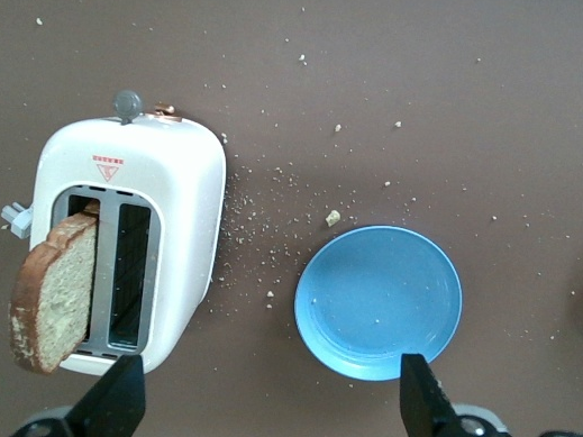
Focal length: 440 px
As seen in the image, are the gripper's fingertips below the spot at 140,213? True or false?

True.

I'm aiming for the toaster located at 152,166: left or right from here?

Left!

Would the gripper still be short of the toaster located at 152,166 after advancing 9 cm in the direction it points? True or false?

True.

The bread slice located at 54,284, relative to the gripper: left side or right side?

Left, judging by the image.

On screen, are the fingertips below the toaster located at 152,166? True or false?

True.

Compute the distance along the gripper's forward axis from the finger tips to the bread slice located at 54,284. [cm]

Still 14.0 cm.

